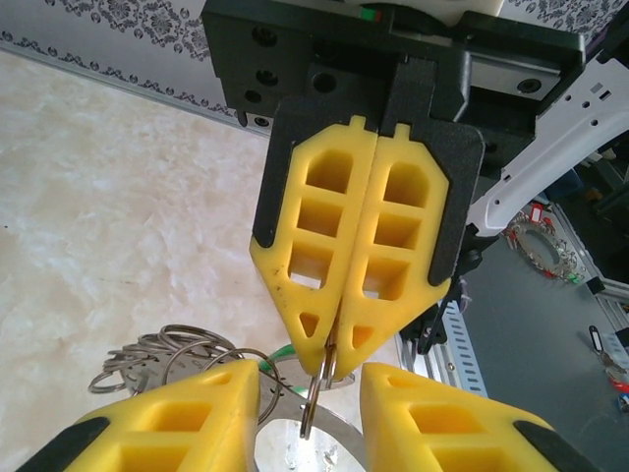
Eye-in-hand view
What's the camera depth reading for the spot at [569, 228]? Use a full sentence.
Looking through the camera, the spot at [569, 228] is about 90.7 centimeters away.
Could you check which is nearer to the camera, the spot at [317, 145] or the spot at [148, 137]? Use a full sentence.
The spot at [317, 145] and the spot at [148, 137] differ in depth, and the closer of them is the spot at [317, 145].
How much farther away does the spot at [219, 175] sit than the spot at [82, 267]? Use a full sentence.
The additional distance from the camera to the spot at [219, 175], beyond the spot at [82, 267], is 15.5 centimeters.
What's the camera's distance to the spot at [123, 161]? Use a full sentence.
The distance from the camera to the spot at [123, 161] is 48.4 centimeters.
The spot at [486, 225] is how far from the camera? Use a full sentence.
From the viewpoint of this photo, the spot at [486, 225] is 44.0 centimeters away.
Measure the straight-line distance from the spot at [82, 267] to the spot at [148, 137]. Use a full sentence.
The direct distance between the spot at [82, 267] and the spot at [148, 137] works out to 22.2 centimeters.
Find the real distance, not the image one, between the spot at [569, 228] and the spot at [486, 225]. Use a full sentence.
A string stretched from the spot at [569, 228] to the spot at [486, 225] would measure 62.6 centimeters.
